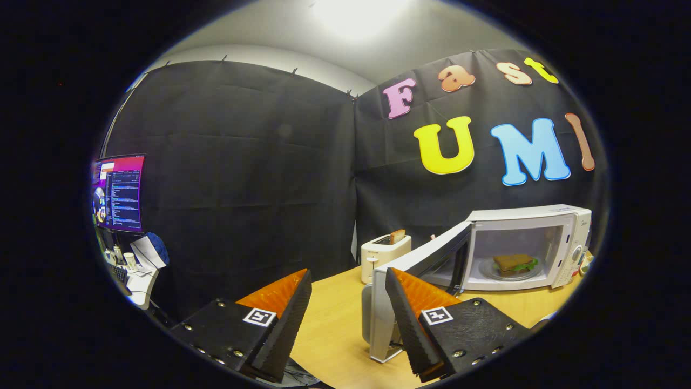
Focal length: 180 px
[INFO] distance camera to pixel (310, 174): 93.2 cm
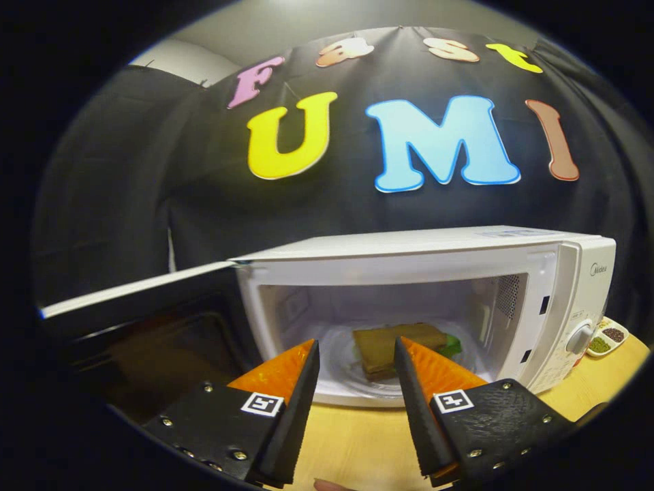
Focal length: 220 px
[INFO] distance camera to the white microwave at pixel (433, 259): 14.9 cm
